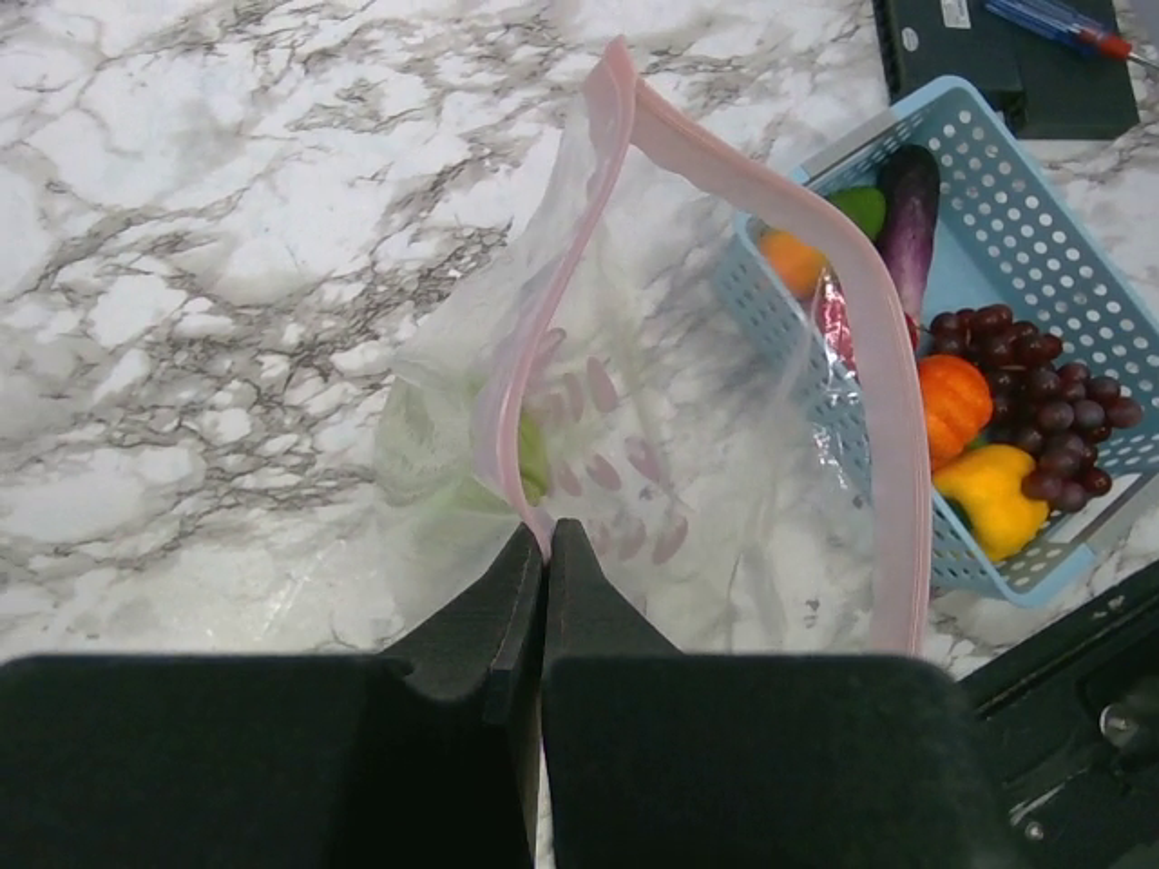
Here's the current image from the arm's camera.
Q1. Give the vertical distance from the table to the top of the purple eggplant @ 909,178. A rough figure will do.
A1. 47 mm

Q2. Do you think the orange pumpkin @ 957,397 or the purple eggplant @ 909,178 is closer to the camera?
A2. the orange pumpkin

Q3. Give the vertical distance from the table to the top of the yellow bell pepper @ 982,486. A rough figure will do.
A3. 75 mm

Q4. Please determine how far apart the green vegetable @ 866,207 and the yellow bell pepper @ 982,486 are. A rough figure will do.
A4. 197 mm

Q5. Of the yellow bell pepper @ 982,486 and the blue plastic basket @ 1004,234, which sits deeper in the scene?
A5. the blue plastic basket

